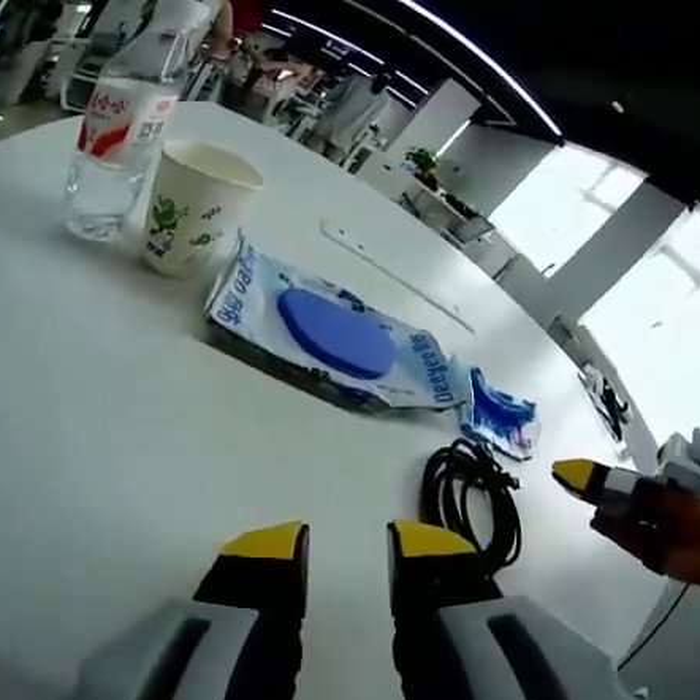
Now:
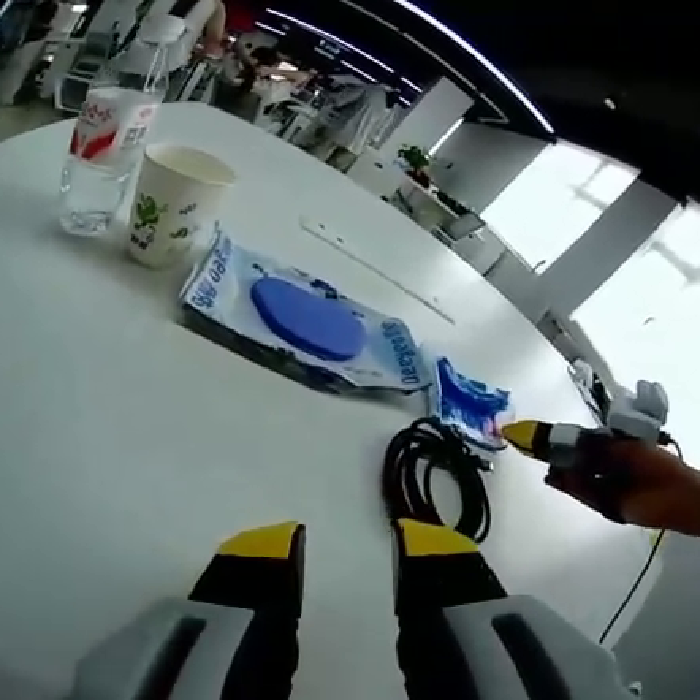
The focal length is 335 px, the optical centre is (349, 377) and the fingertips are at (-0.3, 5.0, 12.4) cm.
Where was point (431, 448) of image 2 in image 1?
[464, 467]
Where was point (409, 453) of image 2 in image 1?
[445, 475]
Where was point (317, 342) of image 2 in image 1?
[349, 360]
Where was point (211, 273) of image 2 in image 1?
[236, 284]
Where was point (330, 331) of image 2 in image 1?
[360, 347]
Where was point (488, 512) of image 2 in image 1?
[519, 532]
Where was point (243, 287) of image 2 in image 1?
[269, 299]
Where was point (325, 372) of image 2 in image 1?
[360, 393]
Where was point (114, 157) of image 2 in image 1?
[127, 155]
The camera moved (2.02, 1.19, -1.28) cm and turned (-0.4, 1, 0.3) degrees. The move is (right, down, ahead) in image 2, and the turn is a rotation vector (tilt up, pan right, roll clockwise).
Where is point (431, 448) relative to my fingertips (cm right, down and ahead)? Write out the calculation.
In image 1: (464, 467)
Lens distortion: too large to triangulate
Depth by eye ≈ 26.0 cm
Right of the camera ≈ 6.6 cm
Down from the camera ≈ 5.8 cm
From the fingertips = (right, down, depth) - fingertips = (6.6, 5.8, 26.0) - (-0.3, 5.0, 12.4) = (6.9, 0.8, 13.6) cm
If I closed now, would that point be between the fingertips? no
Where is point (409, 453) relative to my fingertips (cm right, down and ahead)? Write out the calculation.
In image 1: (445, 475)
Lens distortion: too large to triangulate
Depth by eye ≈ 24.0 cm
Right of the camera ≈ 4.4 cm
Down from the camera ≈ 5.6 cm
From the fingertips = (right, down, depth) - fingertips = (4.4, 5.6, 24.0) - (-0.3, 5.0, 12.4) = (4.7, 0.6, 11.6) cm
If I closed now, would that point be between the fingertips? no
